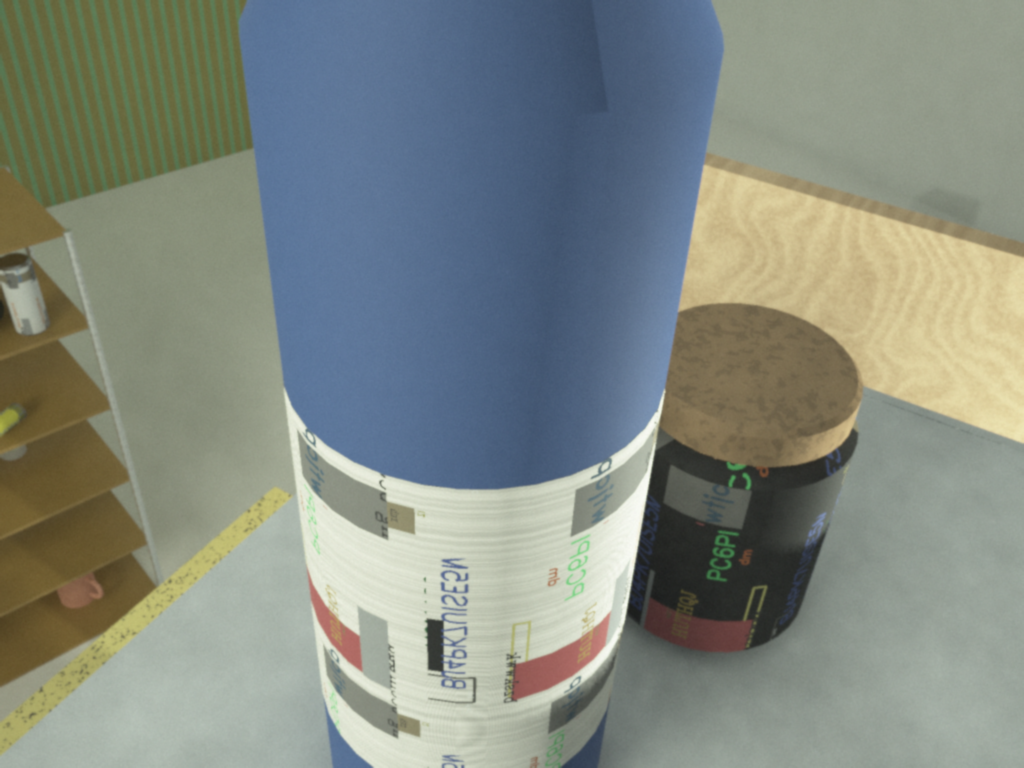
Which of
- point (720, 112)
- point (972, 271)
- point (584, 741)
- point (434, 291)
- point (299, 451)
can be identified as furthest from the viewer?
point (720, 112)

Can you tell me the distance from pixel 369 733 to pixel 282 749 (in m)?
0.07

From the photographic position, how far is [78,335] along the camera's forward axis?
289.8 cm

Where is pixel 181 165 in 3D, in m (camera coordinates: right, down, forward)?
(-1.221, -0.808, 3.714)

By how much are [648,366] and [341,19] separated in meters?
0.09

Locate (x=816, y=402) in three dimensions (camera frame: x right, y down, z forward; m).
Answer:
(0.092, 0.006, 0.305)

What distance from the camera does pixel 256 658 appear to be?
34.9 cm

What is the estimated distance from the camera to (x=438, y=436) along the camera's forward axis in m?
0.19

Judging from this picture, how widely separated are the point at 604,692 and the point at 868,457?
8.57 inches

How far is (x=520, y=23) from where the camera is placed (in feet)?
0.49

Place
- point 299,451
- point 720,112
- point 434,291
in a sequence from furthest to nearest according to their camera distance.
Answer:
1. point 720,112
2. point 299,451
3. point 434,291

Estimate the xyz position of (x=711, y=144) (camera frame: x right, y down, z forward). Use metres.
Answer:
(0.810, -0.972, 4.080)

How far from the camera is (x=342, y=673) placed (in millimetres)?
260

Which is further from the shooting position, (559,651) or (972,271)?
(972,271)

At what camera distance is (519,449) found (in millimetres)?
194

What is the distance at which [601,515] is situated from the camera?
0.718 ft

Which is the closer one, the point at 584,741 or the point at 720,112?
the point at 584,741

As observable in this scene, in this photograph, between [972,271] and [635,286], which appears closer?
[635,286]

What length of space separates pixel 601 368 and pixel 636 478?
0.144 ft

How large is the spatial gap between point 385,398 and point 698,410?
13.6 cm

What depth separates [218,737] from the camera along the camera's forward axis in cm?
32.5

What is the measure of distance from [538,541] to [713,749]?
0.517 ft

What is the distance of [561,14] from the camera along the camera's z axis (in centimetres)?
15.0
